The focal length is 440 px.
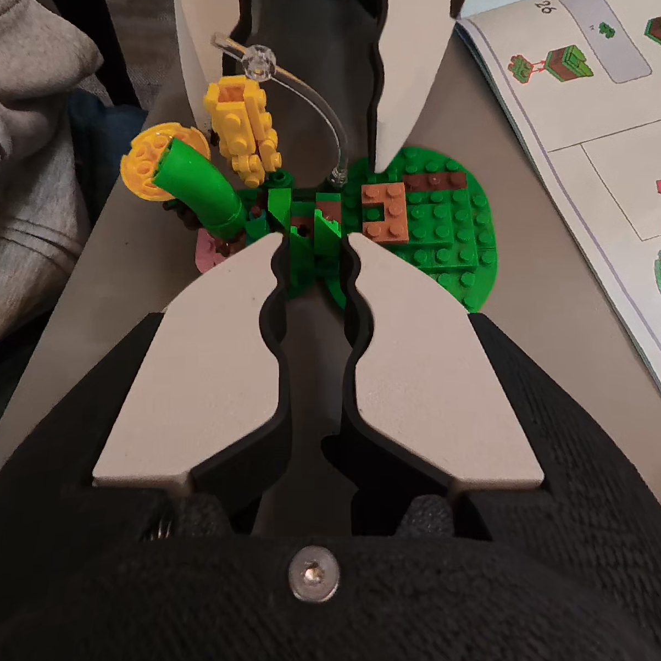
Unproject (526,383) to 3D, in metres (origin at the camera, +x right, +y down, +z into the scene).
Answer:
(0.034, 0.008, 0.081)

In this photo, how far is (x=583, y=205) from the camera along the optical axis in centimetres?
16.4

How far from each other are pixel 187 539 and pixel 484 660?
3.4 centimetres

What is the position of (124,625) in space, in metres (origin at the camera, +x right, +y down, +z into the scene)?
(-0.021, 0.029, 0.050)

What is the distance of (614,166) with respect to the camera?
16.7 cm

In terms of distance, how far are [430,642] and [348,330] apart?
6.8cm

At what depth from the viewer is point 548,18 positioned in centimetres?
18.2

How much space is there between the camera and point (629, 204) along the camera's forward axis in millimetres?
162

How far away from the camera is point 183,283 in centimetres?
17.1

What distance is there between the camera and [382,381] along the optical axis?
3.19 inches

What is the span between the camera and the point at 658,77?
17.3 cm

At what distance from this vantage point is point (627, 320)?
0.502 feet

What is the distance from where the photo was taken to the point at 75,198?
27.3 centimetres

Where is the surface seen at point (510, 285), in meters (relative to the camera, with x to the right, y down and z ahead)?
(0.064, -0.019, 0.160)

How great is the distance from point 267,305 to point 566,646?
0.070 metres

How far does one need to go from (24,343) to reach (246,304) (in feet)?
0.980
